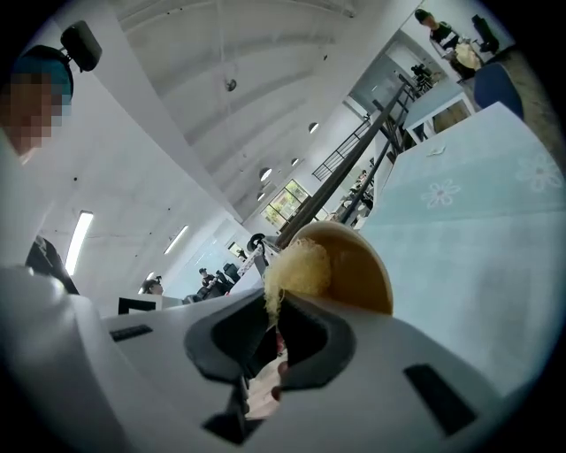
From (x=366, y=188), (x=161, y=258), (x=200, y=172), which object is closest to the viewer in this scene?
(x=366, y=188)

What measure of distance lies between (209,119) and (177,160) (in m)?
2.325

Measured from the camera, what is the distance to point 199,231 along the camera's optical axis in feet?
15.125

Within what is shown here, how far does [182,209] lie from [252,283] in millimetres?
4047

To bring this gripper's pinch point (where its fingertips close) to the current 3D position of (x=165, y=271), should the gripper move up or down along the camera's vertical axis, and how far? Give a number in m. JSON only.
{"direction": "down", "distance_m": 1.731}

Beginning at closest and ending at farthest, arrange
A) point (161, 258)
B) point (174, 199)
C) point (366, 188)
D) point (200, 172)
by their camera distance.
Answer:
point (366, 188), point (200, 172), point (174, 199), point (161, 258)

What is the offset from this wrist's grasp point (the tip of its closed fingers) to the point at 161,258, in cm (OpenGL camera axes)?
(-445.5, -123.3, -405.0)

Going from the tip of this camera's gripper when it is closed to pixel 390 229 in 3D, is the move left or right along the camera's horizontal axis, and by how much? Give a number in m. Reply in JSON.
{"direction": "right", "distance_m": 0.450}

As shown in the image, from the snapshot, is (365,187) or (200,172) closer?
(365,187)

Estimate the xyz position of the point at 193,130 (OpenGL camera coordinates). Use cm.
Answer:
(-181.9, 208.3, -227.1)

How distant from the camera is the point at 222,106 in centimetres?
232.1

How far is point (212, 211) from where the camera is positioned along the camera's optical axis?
4.722m

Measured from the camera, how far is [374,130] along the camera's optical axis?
2.959 ft

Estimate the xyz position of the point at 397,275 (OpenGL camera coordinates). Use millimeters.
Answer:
(347, -144, -293)

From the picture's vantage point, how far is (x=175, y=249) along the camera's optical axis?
14.222 ft

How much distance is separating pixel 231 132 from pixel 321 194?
3.774 metres

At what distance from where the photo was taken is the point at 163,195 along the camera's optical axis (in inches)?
113.03

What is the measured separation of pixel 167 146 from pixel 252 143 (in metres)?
4.187

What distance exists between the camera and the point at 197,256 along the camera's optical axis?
461.9cm

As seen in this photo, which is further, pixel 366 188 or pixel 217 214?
pixel 217 214

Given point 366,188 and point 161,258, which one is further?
point 161,258

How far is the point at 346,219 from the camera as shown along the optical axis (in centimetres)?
77.7

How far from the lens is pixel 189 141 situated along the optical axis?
242.1cm

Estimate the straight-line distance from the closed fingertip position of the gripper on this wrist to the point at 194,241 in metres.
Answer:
5.447

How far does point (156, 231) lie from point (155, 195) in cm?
152.1

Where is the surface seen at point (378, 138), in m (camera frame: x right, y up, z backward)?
(2.741, 2.337, -2.677)

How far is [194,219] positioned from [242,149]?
122.23 inches
